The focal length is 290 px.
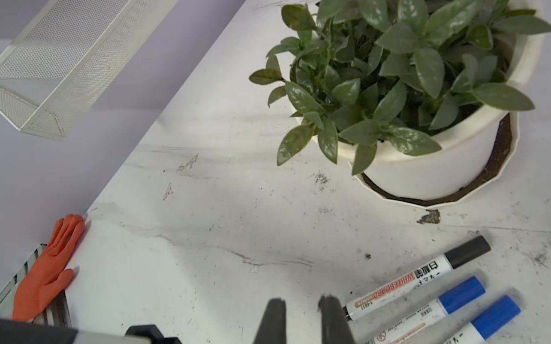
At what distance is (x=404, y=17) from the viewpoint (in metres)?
0.129

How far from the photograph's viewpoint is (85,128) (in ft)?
1.924

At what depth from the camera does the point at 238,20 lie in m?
0.597

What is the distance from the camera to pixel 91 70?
420mm

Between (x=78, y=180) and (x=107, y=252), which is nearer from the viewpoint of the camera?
(x=107, y=252)

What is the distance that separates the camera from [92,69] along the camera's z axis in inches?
16.59

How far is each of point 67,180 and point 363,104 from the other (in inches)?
25.32

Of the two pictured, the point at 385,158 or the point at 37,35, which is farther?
the point at 37,35

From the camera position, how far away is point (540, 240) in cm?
21.8

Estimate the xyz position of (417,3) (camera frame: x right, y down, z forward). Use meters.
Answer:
(0.067, -0.074, 0.125)

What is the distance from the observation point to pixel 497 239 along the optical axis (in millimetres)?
234

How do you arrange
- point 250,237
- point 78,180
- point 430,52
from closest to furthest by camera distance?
point 430,52 → point 250,237 → point 78,180

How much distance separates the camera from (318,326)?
29.1cm

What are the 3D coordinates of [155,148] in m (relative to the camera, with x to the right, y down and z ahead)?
(-0.227, -0.045, 0.574)

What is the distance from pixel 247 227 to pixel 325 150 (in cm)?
24.5

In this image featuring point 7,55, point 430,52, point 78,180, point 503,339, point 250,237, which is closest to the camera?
point 430,52

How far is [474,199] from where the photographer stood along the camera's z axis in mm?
252

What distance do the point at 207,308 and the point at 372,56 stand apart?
332 millimetres

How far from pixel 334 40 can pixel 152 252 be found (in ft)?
1.350

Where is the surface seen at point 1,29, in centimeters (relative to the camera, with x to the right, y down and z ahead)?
(-40.4, -20.1, 45.2)

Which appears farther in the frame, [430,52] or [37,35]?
[37,35]

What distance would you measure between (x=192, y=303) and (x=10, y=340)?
32.0 cm

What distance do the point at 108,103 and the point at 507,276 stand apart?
26.07 inches
